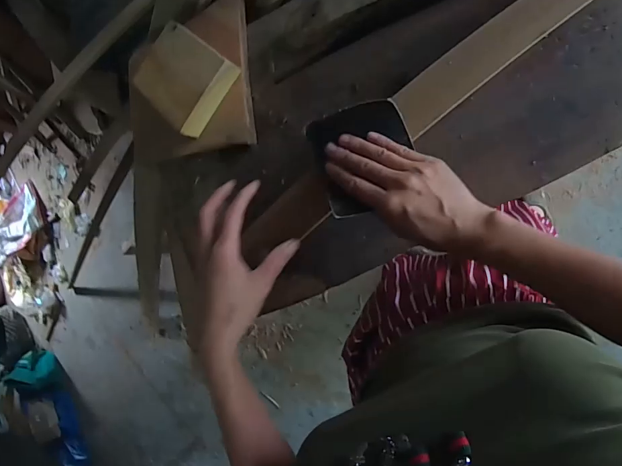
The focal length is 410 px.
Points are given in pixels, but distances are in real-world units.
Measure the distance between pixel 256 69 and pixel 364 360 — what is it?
376 mm

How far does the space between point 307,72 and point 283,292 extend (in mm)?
266

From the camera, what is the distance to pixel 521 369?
0.184 meters

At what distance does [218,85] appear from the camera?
464mm

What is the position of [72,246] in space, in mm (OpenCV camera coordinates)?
(-1169, 74, 1744)

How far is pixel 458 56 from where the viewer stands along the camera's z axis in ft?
1.218

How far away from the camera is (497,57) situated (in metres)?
0.366

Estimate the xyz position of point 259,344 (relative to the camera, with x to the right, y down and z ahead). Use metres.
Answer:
(-0.202, 0.403, 1.476)

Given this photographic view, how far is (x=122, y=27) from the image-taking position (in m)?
0.619

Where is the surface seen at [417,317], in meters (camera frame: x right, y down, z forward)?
(0.106, 0.087, 0.403)

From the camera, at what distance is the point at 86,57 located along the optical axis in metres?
0.641

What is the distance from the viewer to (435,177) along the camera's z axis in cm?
36.3

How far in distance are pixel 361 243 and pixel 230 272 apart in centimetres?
16.3

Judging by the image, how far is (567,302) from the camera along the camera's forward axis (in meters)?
0.302

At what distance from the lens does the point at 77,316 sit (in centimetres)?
178.8
